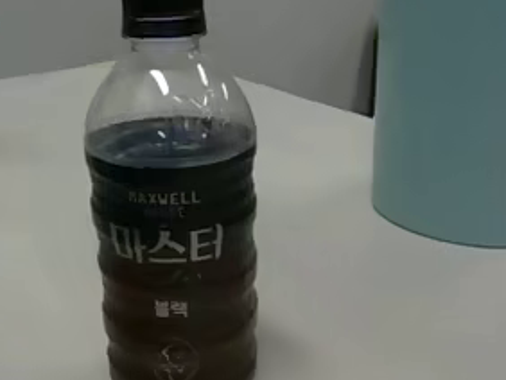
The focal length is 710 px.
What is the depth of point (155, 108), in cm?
25.6
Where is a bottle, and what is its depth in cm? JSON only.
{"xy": [173, 217], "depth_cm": 26.2}
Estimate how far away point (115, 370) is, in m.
0.31
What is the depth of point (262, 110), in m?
0.75
